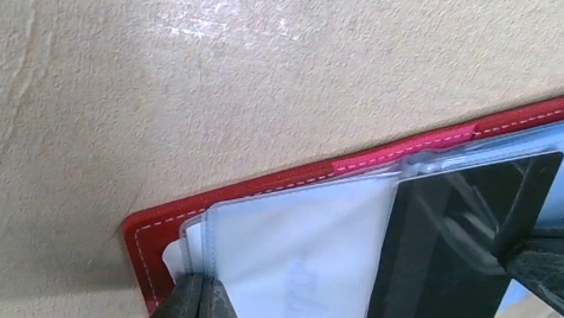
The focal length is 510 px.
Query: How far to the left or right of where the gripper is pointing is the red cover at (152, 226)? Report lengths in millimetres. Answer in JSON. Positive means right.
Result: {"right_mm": -11}
